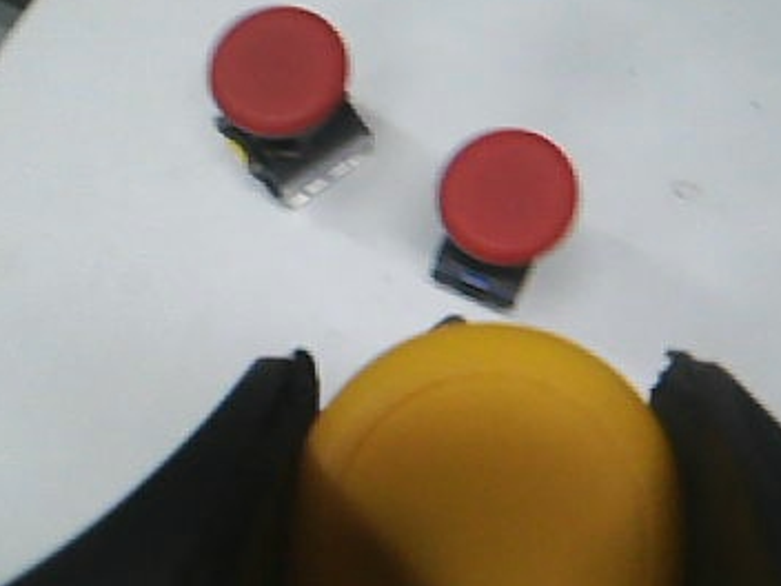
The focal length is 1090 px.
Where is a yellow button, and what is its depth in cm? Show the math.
Position in the image: (487, 538)
Endpoints: (293, 541), (680, 541)
Span in pixels = 680 - 293 = 387 px
True span ≈ 3.8 cm
Distance = focal length · true span / span in pixels = 1090 · 3.8 / 387 = 10.7 cm
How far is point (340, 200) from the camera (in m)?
0.36
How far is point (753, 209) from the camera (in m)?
0.37
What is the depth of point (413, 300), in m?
0.36
